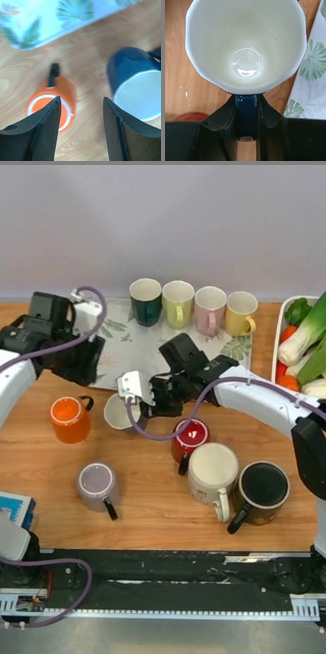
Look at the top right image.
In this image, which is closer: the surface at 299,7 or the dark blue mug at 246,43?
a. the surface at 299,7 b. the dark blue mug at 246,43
a
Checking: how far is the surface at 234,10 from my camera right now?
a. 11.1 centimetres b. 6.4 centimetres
a
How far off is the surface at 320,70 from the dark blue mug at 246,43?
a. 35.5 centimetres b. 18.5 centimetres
b
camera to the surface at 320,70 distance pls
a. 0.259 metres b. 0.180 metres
a
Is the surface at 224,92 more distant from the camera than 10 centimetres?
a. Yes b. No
a
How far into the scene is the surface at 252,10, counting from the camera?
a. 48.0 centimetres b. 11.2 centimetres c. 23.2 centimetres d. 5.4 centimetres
b
